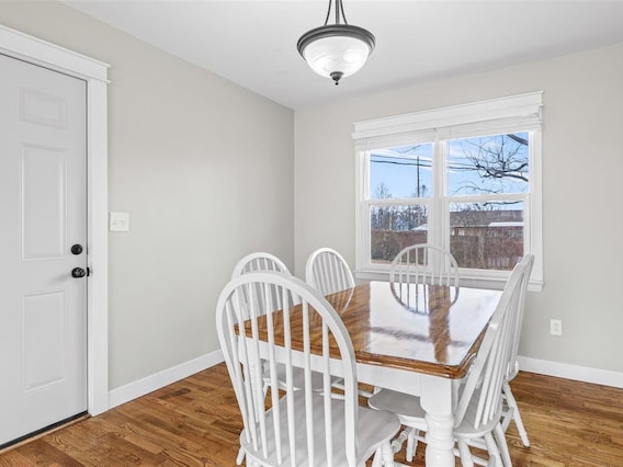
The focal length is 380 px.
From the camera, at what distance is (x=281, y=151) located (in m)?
4.07

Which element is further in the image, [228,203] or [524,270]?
[228,203]

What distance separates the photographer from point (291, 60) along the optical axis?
117 inches

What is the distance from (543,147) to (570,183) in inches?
13.6

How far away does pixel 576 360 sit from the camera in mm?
2888

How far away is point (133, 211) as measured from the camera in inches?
102

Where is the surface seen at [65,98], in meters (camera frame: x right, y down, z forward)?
(-1.44, -0.79, 2.23)

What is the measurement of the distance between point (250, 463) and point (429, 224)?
271 centimetres

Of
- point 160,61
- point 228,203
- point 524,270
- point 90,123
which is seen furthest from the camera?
point 228,203

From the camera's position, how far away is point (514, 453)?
1924 mm

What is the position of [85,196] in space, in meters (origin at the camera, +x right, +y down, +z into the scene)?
(-1.38, -0.22, 2.33)

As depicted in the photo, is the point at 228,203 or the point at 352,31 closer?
the point at 352,31

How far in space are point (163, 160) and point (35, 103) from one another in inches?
33.3

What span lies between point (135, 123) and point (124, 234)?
0.76 meters

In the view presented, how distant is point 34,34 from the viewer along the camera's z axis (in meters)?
2.08

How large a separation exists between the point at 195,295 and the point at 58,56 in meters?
1.83

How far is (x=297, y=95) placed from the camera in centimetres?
377

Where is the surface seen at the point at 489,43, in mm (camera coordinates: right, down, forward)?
(1264, -1350, 2713)

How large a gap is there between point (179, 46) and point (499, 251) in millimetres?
2979

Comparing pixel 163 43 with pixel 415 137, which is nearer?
pixel 163 43

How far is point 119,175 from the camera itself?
250 centimetres

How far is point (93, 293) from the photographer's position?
234 cm

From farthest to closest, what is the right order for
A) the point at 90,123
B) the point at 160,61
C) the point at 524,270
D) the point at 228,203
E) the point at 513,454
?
1. the point at 228,203
2. the point at 160,61
3. the point at 90,123
4. the point at 513,454
5. the point at 524,270
